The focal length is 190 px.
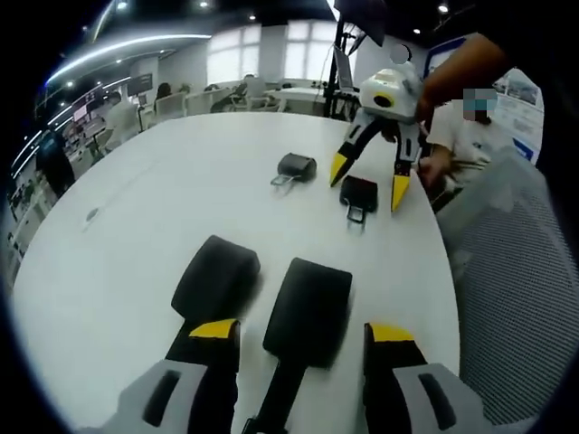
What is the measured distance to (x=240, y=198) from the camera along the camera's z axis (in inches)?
9.78

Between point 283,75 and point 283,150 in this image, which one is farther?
point 283,75

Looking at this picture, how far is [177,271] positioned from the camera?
0.163 metres

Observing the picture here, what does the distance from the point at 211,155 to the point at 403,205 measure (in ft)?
1.239

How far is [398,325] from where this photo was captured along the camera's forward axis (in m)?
0.139

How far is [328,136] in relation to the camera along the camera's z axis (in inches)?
18.17

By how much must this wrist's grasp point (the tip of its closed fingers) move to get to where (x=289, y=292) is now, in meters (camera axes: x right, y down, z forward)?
(-0.010, -0.017, 0.013)

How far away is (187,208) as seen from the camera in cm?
23.0

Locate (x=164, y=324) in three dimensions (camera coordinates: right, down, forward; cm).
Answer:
(-11.8, 8.1, 12.4)

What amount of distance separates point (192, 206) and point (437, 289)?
12.63 inches

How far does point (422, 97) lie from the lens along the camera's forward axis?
0.613 ft

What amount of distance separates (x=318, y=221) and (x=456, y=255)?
0.686 ft

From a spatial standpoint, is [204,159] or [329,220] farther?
[204,159]

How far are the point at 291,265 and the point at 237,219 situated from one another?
11.0 cm

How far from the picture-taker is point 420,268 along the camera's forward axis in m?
0.182

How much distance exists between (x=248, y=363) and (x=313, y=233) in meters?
0.146

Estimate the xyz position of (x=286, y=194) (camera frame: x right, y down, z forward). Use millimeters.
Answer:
(-16, -51, 258)

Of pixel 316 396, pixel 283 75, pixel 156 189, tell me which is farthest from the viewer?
pixel 283 75

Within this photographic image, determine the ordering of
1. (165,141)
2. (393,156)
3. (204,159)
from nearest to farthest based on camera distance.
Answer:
(204,159)
(393,156)
(165,141)

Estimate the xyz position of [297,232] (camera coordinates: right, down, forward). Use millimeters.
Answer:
(-1, 1, 210)

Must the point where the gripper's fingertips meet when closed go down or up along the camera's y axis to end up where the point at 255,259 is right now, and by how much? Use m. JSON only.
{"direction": "up", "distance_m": 0.035}

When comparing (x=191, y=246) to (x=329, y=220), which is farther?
(x=329, y=220)

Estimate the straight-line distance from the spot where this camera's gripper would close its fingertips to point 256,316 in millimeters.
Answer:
47

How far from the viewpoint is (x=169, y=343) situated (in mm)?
113

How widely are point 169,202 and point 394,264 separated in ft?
1.023

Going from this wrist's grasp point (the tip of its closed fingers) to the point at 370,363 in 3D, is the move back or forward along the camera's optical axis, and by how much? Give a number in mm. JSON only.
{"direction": "back", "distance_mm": 41}

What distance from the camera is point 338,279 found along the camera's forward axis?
0.134 m
